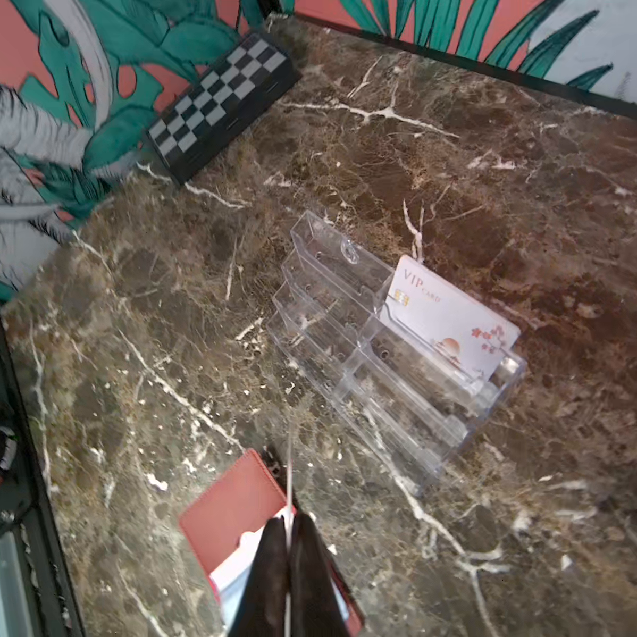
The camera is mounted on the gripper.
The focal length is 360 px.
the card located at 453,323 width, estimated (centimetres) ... 4
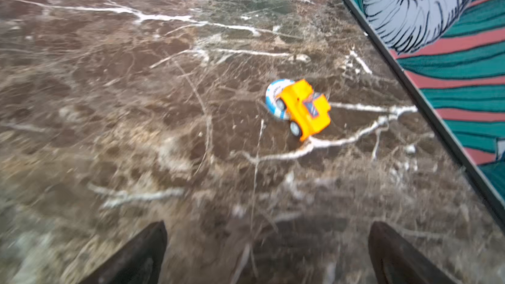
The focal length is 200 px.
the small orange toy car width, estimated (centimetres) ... 3
